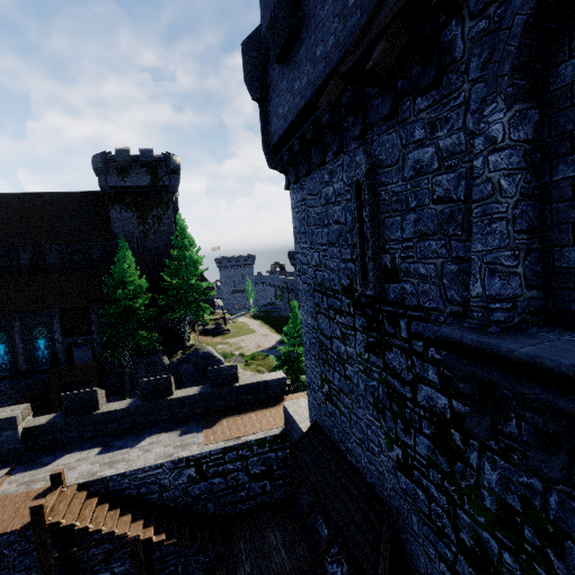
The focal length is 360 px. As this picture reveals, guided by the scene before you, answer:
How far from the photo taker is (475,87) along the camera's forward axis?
4.00m

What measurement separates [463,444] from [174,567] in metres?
13.7

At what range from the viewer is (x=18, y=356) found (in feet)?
110

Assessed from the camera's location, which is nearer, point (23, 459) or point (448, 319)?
point (448, 319)

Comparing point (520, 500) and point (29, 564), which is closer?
point (520, 500)

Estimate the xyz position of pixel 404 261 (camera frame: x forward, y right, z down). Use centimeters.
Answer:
(575, 192, -44)

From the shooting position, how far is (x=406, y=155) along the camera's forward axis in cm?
539

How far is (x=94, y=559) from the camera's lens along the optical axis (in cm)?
1300

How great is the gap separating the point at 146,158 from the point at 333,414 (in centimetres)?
3547

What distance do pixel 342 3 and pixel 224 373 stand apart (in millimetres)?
15134

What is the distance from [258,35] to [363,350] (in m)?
9.83

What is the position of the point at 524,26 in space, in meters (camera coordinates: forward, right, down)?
(3.30, 2.30, -2.52)

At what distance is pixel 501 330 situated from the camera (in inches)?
150

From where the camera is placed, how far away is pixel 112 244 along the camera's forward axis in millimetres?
37895

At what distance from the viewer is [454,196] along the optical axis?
451 cm

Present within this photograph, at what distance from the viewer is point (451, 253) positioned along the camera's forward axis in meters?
4.68

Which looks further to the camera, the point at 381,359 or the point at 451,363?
the point at 381,359

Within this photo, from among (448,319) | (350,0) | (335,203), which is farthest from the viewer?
(335,203)

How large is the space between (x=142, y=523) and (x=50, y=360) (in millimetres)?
28071

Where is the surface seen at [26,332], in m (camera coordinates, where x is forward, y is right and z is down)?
(33.83, -23.06, 3.92)

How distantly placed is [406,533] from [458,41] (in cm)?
796

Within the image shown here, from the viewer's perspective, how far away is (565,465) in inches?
130

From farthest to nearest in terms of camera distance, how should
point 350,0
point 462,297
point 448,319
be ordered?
1. point 350,0
2. point 448,319
3. point 462,297
